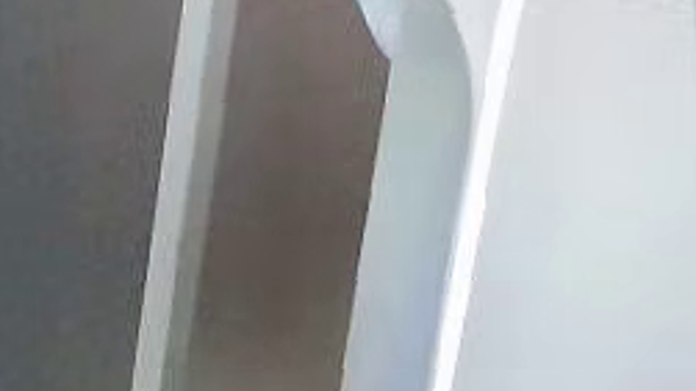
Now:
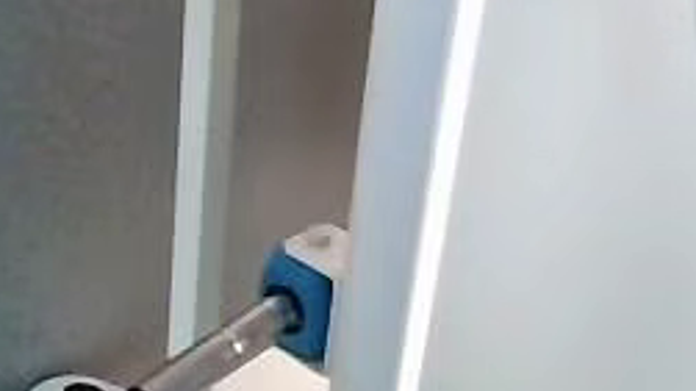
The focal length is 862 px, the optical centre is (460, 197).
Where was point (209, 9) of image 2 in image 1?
[173, 260]
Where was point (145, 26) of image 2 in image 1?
[101, 268]
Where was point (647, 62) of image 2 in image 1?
[624, 384]
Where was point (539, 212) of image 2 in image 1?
out of view
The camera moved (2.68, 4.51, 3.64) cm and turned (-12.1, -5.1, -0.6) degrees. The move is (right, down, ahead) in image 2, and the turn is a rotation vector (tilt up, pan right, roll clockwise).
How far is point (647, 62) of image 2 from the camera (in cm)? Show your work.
In image 1: (624, 384)
Lens distortion: small
Without the rotation = (624, 384) rotated by (12.1, 5.1, 0.6) degrees = (699, 203)
Shift in y = 203 - 62 = 141 px
Pixels from centre = 203 - 197 = 6 px
Depth = (focal length * move down - pixels from centre * move ahead) / shift = (862 * 4.51 - 6 * 3.64) / 141 = (3887.62 - 21.84) / 141 = 3865.78 / 141 = 27.4 cm
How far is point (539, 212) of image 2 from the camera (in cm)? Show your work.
In image 1: out of view, so can't triangulate
Depth by eye ~ 30.9 cm
